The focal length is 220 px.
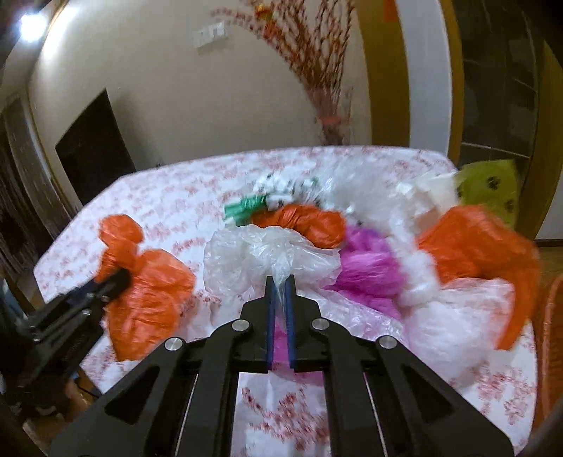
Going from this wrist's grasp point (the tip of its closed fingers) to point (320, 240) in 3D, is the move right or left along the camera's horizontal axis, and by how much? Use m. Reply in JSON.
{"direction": "right", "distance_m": 0.034}

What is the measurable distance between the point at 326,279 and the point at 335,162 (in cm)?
33.3

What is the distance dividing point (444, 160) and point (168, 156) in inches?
49.46

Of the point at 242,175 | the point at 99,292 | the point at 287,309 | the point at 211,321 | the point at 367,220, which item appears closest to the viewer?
the point at 287,309

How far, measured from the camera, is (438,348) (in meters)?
0.105

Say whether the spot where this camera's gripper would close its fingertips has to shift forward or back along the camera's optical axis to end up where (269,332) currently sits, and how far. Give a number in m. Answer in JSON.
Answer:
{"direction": "back", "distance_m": 0.054}

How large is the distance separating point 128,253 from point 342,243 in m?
0.207

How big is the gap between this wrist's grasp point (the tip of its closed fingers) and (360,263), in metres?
0.066

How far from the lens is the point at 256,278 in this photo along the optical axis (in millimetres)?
126

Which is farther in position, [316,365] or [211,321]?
[211,321]

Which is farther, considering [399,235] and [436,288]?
[399,235]

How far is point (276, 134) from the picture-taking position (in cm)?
88.1

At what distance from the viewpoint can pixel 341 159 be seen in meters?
0.418

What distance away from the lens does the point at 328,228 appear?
0.637 ft

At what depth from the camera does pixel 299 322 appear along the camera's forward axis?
0.080 meters

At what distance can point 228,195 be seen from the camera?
15.13 inches

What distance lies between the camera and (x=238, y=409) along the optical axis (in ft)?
0.414

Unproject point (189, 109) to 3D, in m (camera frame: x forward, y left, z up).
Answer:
(0.861, 0.441, 0.572)

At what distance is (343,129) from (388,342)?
0.560 metres

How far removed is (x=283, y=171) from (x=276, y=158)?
7.7cm

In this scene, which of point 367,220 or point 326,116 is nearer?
point 367,220

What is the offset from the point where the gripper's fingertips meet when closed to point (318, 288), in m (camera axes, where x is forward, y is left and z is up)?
(0.004, -0.023, -0.001)

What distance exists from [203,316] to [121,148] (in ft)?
3.790

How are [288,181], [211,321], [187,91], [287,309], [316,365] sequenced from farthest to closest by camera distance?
[187,91]
[288,181]
[211,321]
[287,309]
[316,365]

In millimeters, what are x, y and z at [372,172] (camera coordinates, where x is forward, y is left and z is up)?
(223, -102, 63)

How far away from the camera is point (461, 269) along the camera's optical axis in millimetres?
138

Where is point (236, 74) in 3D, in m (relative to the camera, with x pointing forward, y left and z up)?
(0.723, 0.186, 0.638)
